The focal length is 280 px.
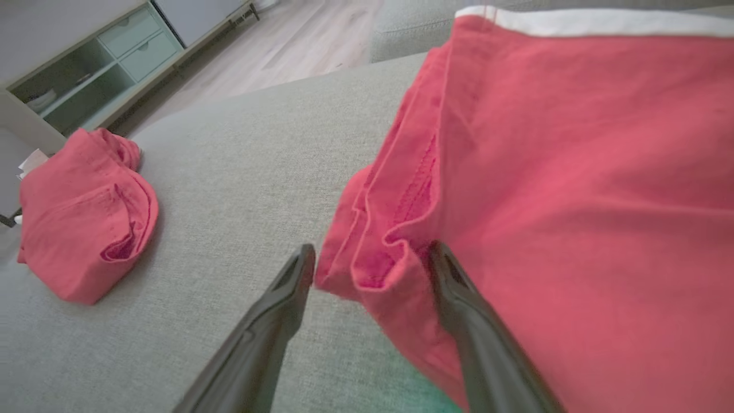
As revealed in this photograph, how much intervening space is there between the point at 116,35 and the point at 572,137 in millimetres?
2356

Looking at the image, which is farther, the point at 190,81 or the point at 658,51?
the point at 190,81

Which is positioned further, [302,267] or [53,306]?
[53,306]

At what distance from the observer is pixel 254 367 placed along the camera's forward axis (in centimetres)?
6.3

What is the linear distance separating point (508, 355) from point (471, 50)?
119 millimetres

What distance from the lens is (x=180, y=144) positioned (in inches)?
12.62

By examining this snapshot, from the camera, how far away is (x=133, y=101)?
167.2 centimetres

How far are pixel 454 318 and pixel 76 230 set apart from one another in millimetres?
288

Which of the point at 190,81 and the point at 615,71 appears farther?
the point at 190,81

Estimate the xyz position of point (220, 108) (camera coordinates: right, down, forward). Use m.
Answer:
(-0.193, -0.159, 0.368)

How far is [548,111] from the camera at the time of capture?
10.6 cm

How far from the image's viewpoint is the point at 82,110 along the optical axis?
5.116 feet

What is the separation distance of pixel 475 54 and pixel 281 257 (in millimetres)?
136

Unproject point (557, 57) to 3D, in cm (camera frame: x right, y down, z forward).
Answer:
(7.7, -7.0, 11.2)

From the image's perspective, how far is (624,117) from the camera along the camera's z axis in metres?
0.10

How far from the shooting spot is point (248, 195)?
0.673 feet

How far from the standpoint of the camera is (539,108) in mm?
106
